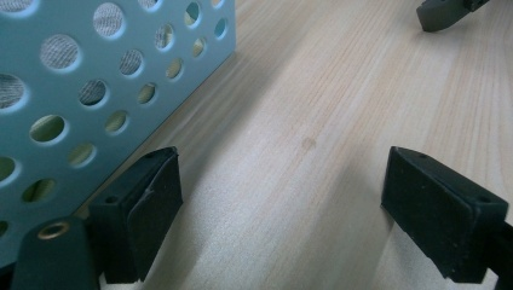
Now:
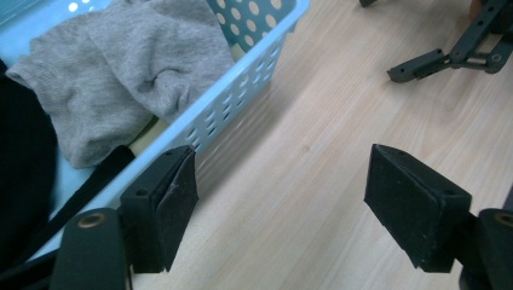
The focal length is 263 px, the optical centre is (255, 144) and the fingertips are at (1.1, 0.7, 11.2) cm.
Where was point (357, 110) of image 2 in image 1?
[383, 75]
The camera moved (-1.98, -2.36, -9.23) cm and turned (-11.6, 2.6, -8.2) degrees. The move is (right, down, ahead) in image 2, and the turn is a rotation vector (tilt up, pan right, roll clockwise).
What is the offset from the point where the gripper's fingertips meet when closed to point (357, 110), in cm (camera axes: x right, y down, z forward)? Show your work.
Same point in image 1: (383, 75)
Lens distortion: small
With the camera's turn undone = (383, 75) rotated by (11.6, -2.6, 8.2) degrees = (390, 36)
Shift in y = 36 − 110 = -74 px
Pixels from centre = 36 − 144 = -108 px
Depth = (focal length × move down − pixels from centre × move ahead) ÷ shift = (263 × (-2.36) − (-108) × (-9.23)) ÷ (-74) = (-620.68 − 996.84) ÷ (-74) = -1617.52 ÷ (-74) = 21.9 cm
Right of the camera = (x − centre x) × depth ÷ focal length = (357 − 255) × 21.9 ÷ 263 = 8.5 cm
Down from the camera = (y − centre y) × depth ÷ focal length = (110 − 144) × 21.9 ÷ 263 = -2.8 cm
From the fingertips = (right, down, depth) − fingertips = (8.5, -2.8, 21.9) − (1.1, 0.7, 11.2) = (7.4, -3.5, 10.7) cm
Is that point where the fingertips would close? no
